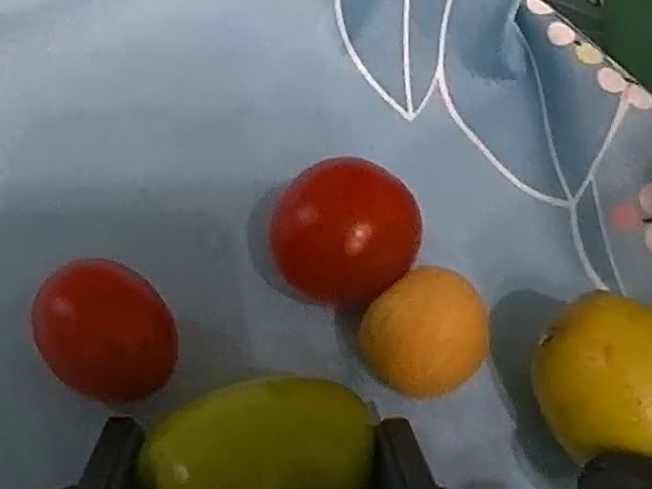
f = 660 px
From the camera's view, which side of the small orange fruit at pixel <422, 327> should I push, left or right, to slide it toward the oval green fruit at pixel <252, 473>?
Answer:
right
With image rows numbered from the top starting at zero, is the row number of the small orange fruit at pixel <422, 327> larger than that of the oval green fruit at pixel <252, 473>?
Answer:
no
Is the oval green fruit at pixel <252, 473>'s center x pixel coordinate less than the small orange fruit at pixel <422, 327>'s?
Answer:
yes
